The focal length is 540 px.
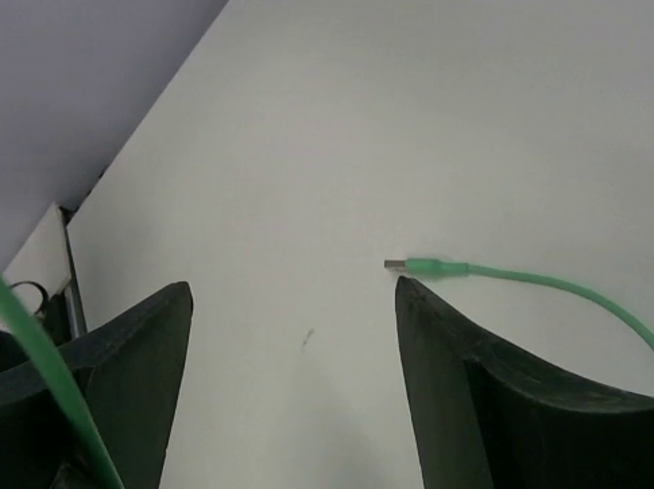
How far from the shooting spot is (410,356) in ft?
0.431

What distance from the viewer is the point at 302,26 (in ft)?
1.535

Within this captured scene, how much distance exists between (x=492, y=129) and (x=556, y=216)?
0.067 metres

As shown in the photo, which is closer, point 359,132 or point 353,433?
point 353,433

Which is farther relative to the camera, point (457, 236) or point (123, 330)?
point (457, 236)

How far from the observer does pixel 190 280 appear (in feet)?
1.389

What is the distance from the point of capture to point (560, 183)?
25.2 cm

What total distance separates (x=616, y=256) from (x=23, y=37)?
64.4cm

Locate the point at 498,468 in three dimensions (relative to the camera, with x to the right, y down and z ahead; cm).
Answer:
(2.2, 2.9, 7.1)

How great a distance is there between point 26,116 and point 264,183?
1.354 feet

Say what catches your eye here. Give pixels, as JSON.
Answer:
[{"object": "cable", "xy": [525, 275]}]

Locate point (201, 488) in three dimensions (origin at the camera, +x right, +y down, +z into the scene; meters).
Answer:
(-0.076, 0.149, 0.326)

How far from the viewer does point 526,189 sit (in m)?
0.262

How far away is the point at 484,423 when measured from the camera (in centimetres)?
7.6

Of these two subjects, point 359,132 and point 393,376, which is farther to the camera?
point 359,132

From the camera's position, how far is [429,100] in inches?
12.95

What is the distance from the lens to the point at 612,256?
0.224m

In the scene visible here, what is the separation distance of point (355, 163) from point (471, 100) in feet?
0.276
